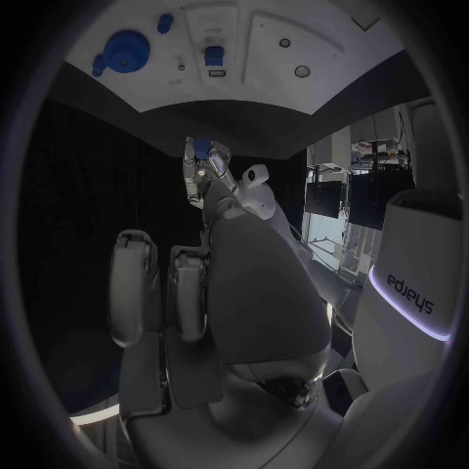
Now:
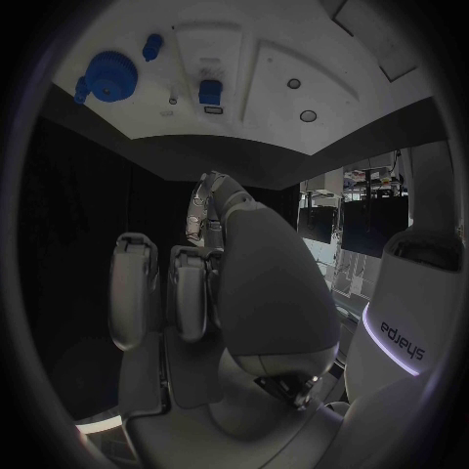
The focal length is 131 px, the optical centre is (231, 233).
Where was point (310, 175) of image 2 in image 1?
[314, 138]
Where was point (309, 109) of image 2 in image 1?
[302, 65]
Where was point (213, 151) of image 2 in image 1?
[218, 118]
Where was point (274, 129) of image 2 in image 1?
[273, 88]
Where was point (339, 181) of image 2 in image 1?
[346, 153]
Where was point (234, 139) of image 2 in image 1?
[238, 102]
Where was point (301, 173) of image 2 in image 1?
[305, 136]
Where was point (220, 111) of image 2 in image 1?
[223, 74]
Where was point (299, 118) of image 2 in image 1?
[294, 74]
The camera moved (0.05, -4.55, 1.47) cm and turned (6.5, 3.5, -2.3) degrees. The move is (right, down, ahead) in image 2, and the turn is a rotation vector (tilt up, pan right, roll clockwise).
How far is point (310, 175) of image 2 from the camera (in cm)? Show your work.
In image 1: (314, 138)
Lens distortion: too large to triangulate
Estimated depth ≈ 37.1 cm
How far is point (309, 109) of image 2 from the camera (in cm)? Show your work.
In image 1: (302, 65)
Lens distortion: too large to triangulate
Estimated depth ≈ 11.9 cm
